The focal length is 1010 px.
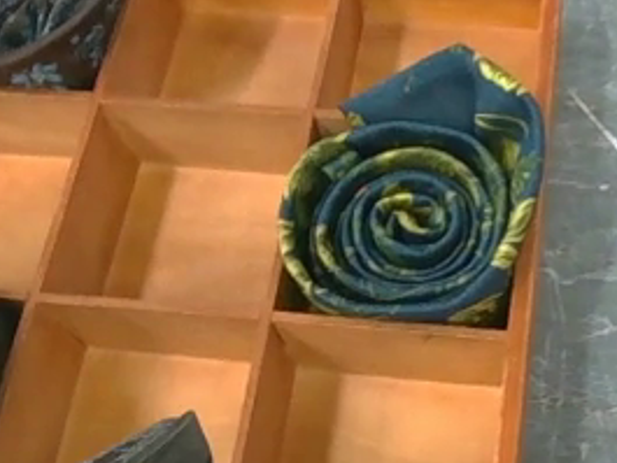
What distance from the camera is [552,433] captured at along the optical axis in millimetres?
355

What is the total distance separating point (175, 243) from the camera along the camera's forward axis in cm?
42.1

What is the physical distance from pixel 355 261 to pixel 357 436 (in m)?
0.06

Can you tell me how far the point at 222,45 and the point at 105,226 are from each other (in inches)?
3.98

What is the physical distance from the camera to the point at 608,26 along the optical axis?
0.44 metres

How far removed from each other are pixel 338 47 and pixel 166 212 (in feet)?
0.32

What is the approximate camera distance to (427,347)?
34.1cm

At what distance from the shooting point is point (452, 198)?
1.169ft

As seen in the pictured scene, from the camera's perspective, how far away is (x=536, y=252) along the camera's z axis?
1.101ft

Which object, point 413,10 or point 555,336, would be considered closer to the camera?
point 555,336

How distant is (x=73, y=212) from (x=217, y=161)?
2.46 inches

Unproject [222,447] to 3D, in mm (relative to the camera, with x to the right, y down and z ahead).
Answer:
(-30, 79, 372)

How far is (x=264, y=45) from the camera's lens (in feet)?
1.51

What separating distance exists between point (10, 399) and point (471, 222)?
0.539ft

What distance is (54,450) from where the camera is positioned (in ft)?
1.24

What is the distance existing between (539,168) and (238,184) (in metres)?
0.14

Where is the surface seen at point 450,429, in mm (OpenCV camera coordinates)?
(52, 71, 358)

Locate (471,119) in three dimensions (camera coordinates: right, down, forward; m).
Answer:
(0.059, -0.040, 0.358)

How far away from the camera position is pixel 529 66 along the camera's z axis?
1.410 ft
